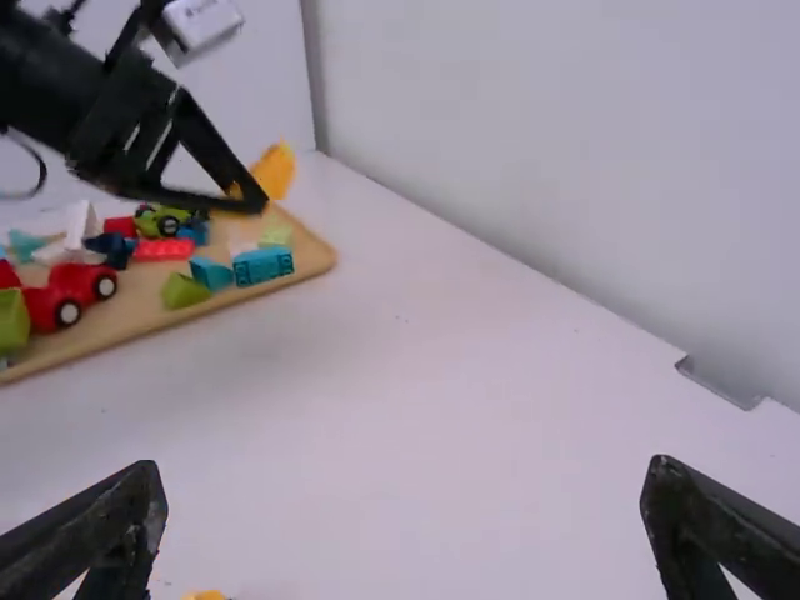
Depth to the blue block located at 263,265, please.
51.9cm
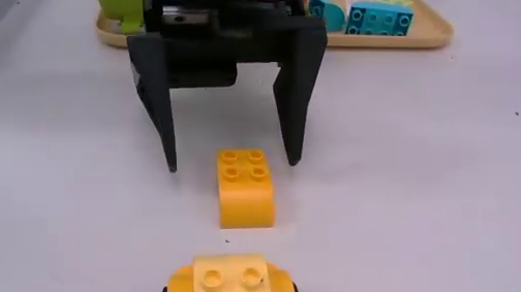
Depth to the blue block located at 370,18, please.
40.8cm
